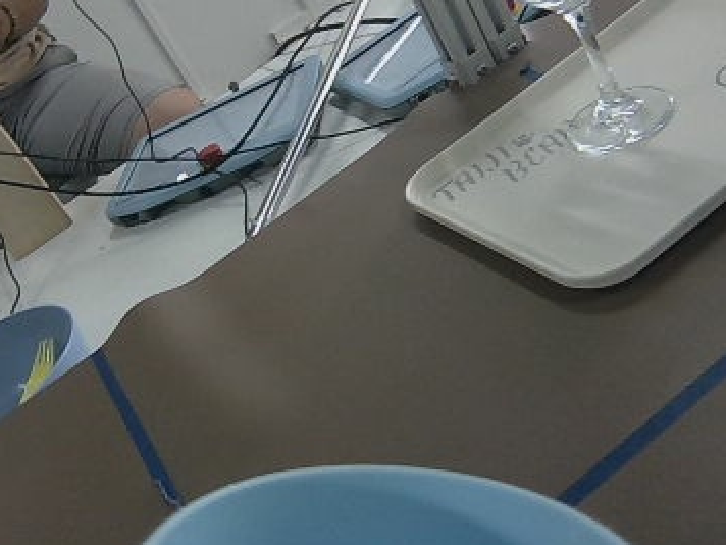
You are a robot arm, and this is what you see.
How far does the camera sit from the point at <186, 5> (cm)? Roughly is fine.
260 cm
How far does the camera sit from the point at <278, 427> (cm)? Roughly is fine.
55 cm
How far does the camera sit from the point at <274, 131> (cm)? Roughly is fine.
111 cm
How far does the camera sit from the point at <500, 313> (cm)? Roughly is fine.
54 cm
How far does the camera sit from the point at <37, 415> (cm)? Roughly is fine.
68 cm
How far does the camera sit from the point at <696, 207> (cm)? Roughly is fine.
50 cm
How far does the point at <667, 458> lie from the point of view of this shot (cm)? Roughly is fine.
41 cm
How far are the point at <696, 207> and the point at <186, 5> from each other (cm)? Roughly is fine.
231 cm
